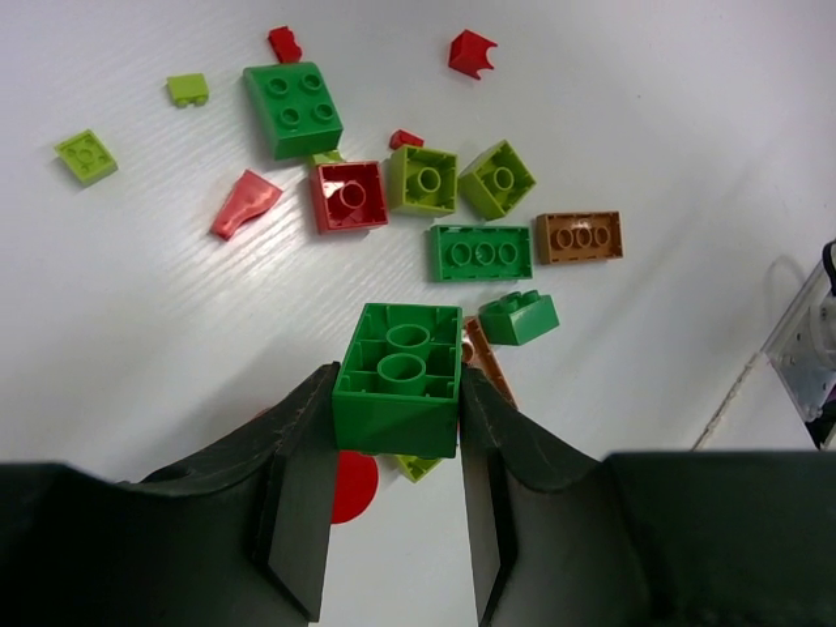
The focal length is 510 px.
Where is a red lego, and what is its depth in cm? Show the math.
Location: (468, 48)
Endpoints: (451, 45), (489, 62)
Size in the image = √((489 − 451)² + (62 − 45)²) = 42 px
Real size ≈ 2.4 cm
Depth = focal length × real size / size in the image = 510 × 2.4 / 42 = 29.1 cm
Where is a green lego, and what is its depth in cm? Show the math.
Location: (289, 92)
Endpoints: (278, 64), (312, 153)
Size in the image = √((312 − 278)² + (153 − 64)²) = 95 px
Real size ≈ 4.2 cm
Depth = focal length × real size / size in the image = 510 × 4.2 / 95 = 22.5 cm
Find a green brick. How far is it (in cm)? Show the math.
Location: (494, 182)
Endpoints: (471, 204), (519, 160)
Size in the image = √((519 − 471)² + (204 − 160)²) = 65 px
Real size ≈ 3.7 cm
Depth = focal length × real size / size in the image = 510 × 3.7 / 65 = 29.0 cm
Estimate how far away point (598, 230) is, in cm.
34.3
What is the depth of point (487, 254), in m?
0.301
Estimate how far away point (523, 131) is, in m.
0.322
